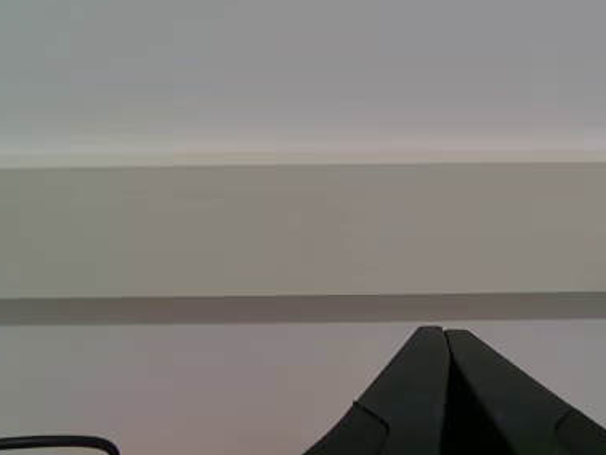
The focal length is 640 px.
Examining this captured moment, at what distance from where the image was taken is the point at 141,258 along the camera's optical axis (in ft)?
0.841

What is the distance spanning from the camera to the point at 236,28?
0.241 meters

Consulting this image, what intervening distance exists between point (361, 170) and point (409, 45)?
0.160 feet

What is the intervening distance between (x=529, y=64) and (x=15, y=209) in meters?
0.206

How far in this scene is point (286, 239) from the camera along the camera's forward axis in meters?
0.244

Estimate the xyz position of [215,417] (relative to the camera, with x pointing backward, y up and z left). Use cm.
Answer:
(-26.0, -7.7, 3.5)

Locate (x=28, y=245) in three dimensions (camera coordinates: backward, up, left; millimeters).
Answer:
(-265, -7, 108)

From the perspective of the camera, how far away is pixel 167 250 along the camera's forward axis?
254 millimetres

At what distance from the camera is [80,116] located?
0.843ft

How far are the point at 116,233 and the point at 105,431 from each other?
8.3cm

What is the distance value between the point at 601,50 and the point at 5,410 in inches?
10.86

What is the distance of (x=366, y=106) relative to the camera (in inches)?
9.20

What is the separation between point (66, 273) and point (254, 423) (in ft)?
0.315

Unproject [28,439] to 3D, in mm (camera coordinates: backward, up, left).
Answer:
(-275, -88, 113)

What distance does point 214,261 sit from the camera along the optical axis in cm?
25.1

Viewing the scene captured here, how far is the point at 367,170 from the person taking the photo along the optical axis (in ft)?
0.772

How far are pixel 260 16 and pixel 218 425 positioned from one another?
0.161m

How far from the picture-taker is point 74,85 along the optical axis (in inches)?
10.11
